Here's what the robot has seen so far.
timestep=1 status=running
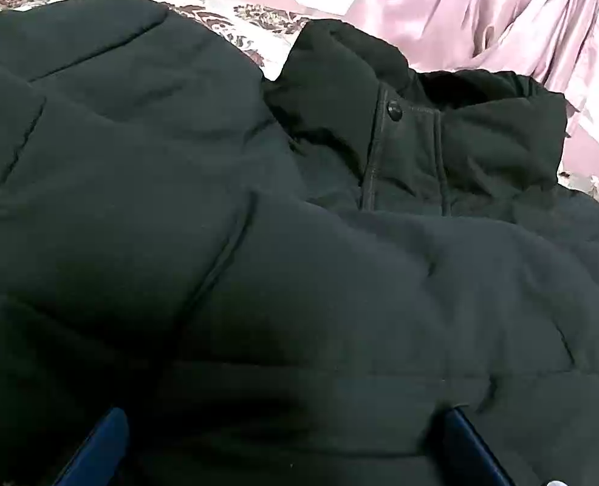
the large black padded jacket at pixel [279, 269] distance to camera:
12 cm
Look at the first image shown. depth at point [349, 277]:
12 cm
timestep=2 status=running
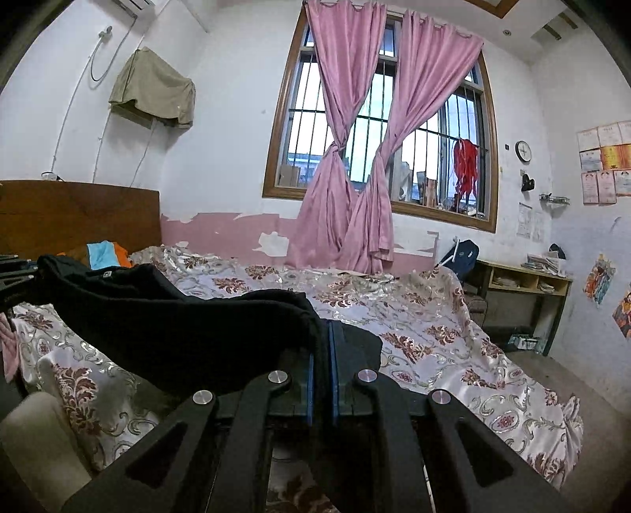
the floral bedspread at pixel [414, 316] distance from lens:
102 cm
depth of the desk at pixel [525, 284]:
123 cm
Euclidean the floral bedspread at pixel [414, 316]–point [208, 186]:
158 cm
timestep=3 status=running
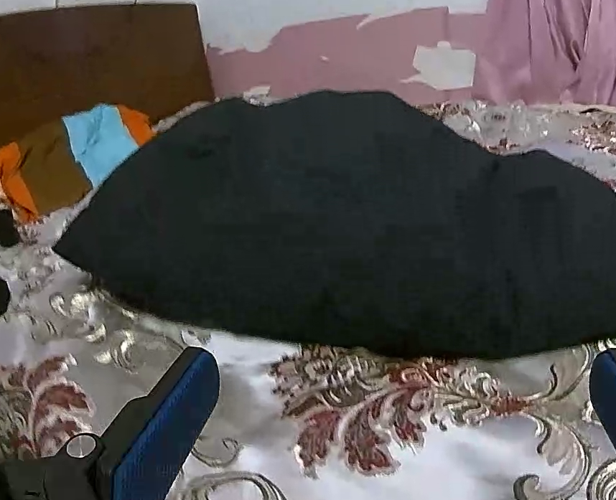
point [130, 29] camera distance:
127 cm
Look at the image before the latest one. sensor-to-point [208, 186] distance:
159 cm
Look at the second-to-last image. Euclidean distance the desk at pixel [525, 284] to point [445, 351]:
111 cm
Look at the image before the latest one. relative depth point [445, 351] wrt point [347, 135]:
-74 cm
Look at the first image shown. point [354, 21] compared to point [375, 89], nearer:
point [375, 89]
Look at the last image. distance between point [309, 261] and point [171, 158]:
22 cm
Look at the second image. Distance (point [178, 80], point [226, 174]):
92 cm
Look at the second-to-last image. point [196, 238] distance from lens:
166 cm
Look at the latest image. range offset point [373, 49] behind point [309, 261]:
111 cm
